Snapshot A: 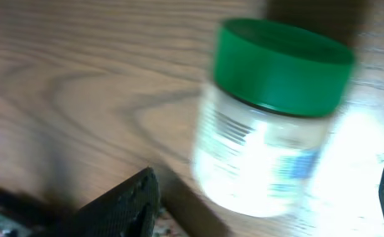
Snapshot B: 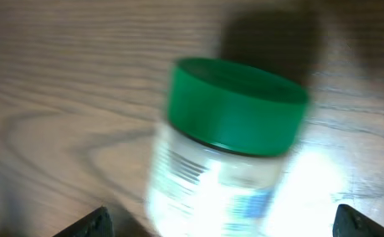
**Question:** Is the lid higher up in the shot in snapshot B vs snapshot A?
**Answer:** No.

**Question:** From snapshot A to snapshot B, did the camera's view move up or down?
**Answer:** Up.

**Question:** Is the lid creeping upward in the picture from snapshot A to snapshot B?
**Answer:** No.

